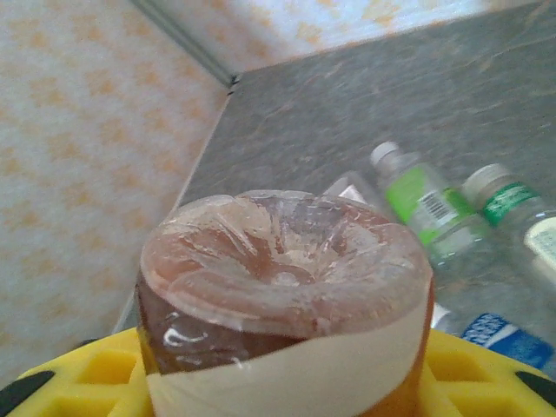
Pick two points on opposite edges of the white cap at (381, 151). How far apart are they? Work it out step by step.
Physical size ≈ 3.3 cm
Edge pixels: (370, 160), (395, 142)
Apparent size = sqrt((395 - 370)^2 + (160 - 142)^2) = 31 px
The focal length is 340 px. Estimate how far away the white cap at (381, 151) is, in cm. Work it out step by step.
Depth = focal length * physical size / apparent size = 340 * 3.3 / 31 = 36.2 cm
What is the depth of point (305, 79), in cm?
60.6
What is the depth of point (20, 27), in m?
0.56
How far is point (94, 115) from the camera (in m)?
0.65
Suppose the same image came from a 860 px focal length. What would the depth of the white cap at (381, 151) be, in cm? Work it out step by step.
Depth = focal length * physical size / apparent size = 860 * 3.3 / 31 = 91.5 cm
